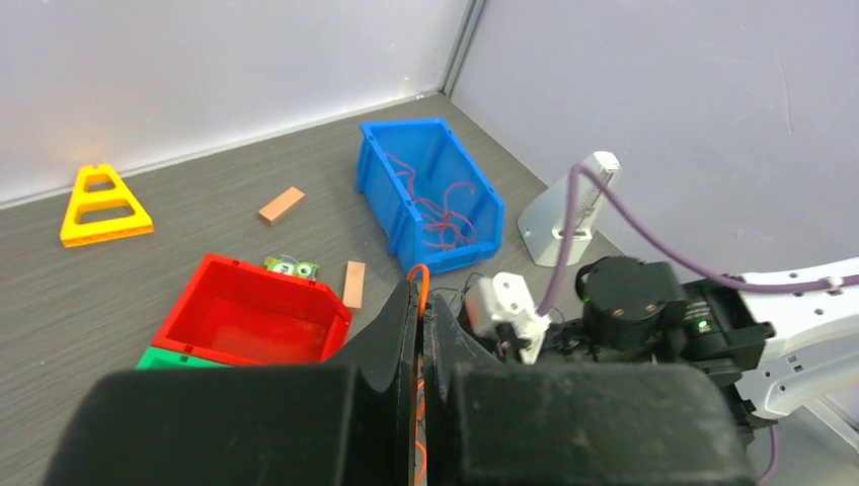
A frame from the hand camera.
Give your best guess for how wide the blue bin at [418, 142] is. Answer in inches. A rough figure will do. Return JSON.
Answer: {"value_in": 7}
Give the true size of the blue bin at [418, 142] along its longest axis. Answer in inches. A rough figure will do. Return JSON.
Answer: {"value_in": 10}
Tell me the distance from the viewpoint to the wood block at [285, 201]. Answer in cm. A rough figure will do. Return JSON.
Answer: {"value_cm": 66}
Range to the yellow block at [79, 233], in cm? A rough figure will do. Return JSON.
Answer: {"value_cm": 53}
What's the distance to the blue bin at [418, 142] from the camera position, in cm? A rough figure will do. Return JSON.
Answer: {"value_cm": 75}
